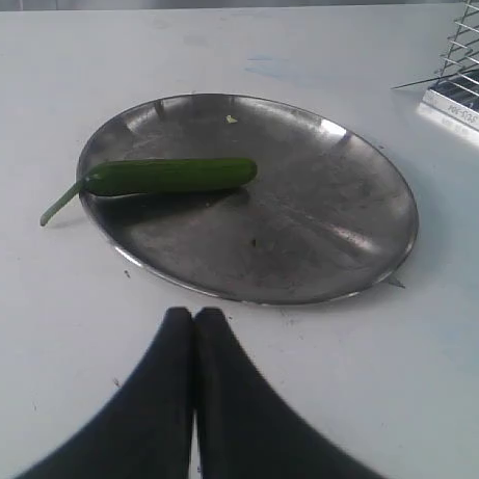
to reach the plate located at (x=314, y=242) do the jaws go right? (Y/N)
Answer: Y
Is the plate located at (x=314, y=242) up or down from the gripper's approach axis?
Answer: For pointing at the plate located at (x=314, y=242), the required vertical shift in the end effector's frame is down.
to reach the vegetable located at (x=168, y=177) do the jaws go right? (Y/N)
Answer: N
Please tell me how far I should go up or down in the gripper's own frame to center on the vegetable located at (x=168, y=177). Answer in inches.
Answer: The TCP, moving up or down in the gripper's own frame to center on the vegetable located at (x=168, y=177), needs to go 1.2 in down.
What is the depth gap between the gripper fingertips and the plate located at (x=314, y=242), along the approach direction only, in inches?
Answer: The forward distance from the fingertips along the gripper's pointing direction to the plate located at (x=314, y=242) is 8.3 in.
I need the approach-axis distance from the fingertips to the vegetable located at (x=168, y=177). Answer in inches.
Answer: The fingertips would come level with the vegetable located at (x=168, y=177) after a forward move of 9.2 in.
